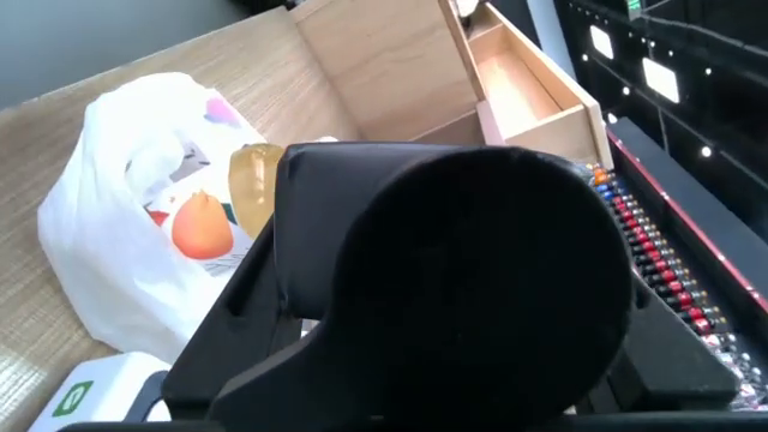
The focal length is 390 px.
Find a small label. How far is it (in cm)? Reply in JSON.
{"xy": [76, 395], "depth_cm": 21.2}
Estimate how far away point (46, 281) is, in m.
0.24
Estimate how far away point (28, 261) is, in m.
0.24
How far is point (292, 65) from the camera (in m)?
0.65
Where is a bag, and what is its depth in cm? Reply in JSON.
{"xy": [142, 292], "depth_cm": 21.4}
